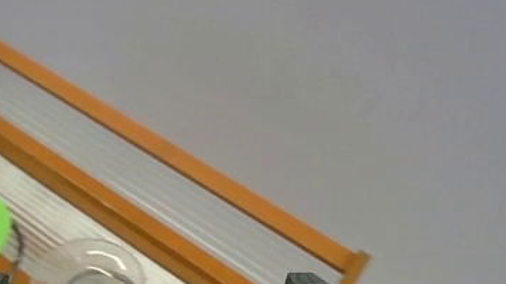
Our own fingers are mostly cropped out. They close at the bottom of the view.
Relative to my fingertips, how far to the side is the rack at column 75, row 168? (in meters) 0.073 m left to line up with the rack at column 75, row 168.
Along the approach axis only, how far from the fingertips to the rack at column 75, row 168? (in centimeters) About 25.2 cm, forward only.
